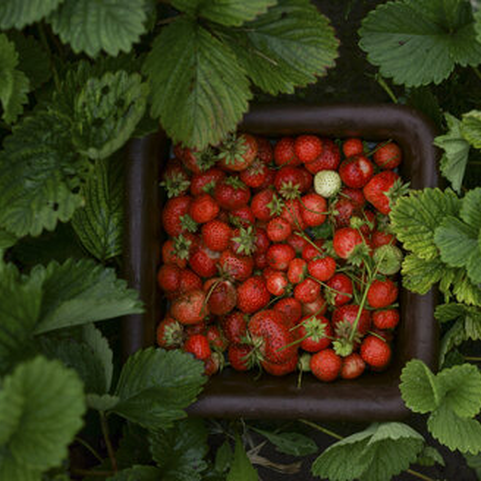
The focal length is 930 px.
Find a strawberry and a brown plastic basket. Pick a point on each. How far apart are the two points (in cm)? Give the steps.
Strawberry: pixel (272, 336), depth ≈ 71.4 cm
Brown plastic basket: pixel (266, 386), depth ≈ 70.1 cm
Offset in the image plane ≈ 3.7 cm
Depth offset = 71.4 − 70.1 = 1.3 cm
Distance = √(offset in the image plane² + depth offset²) = √(3.7² + 1.3²) = 3.9 cm
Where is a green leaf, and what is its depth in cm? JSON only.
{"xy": [195, 84], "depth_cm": 65.3}
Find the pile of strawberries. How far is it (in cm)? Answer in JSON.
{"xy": [280, 254], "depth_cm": 74.0}
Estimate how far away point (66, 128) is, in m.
0.675
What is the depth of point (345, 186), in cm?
75.1
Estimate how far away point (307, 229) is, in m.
0.767
